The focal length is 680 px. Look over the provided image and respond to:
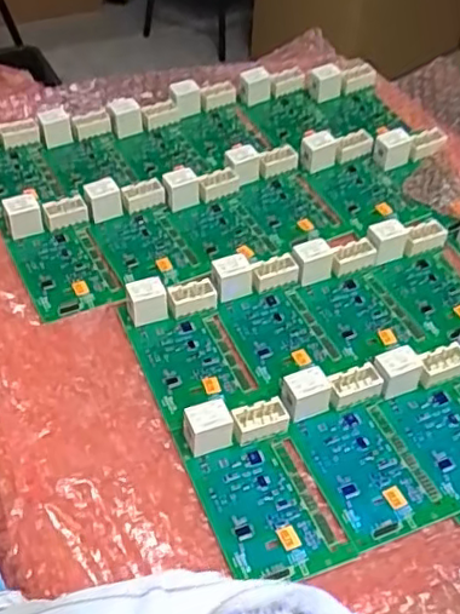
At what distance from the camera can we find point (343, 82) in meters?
0.604

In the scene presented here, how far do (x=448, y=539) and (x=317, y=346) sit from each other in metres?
0.134

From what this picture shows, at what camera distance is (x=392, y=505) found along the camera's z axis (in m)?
0.341

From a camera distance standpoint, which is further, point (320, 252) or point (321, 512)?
point (320, 252)

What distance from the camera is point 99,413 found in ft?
1.144

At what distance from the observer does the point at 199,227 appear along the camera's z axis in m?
0.489

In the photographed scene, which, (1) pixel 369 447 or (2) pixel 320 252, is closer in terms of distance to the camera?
(1) pixel 369 447

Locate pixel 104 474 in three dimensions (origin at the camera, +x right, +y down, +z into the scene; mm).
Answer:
(-58, 78, 309)

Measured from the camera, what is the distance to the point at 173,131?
0.567m

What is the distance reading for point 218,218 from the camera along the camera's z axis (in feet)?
1.630

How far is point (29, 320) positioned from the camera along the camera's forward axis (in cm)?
41.3

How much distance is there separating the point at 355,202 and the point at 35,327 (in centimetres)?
25.4

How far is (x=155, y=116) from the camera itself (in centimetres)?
56.4

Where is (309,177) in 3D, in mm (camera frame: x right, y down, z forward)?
(60, -99, 541)

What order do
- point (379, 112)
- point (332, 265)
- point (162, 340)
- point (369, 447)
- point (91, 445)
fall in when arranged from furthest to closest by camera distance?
point (379, 112)
point (332, 265)
point (162, 340)
point (369, 447)
point (91, 445)

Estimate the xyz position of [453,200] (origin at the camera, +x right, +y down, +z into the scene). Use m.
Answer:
(0.163, -0.077, 0.519)

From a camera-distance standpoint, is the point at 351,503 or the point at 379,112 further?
the point at 379,112

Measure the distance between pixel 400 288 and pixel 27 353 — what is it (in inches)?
9.51

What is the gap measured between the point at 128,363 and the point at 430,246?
22.7cm

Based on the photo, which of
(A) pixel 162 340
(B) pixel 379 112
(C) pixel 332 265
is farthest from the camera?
(B) pixel 379 112

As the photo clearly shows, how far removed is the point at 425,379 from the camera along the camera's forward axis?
39.4cm

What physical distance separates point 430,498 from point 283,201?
0.252m

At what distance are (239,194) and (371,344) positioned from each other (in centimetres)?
16.2
